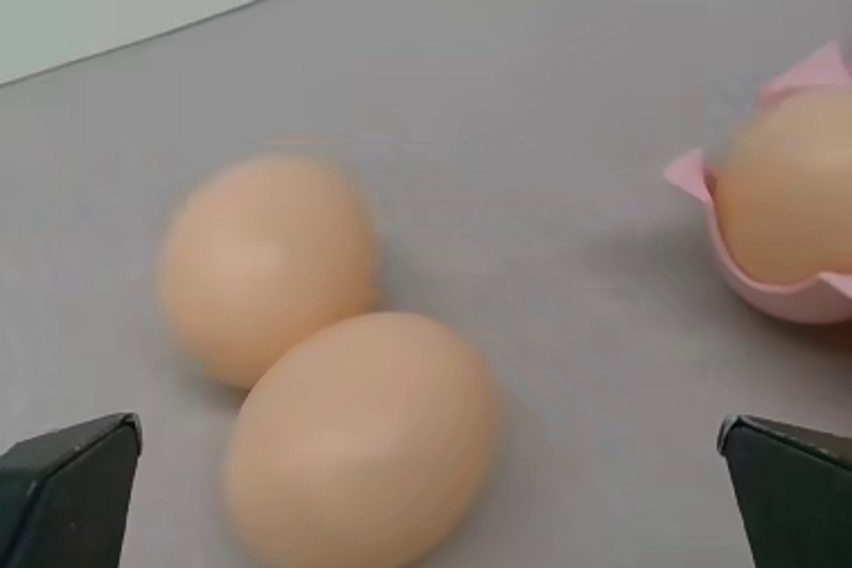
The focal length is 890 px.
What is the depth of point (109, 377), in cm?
17.5
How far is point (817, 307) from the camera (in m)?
0.15
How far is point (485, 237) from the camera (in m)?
0.19
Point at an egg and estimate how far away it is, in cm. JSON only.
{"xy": [364, 440], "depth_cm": 13.1}
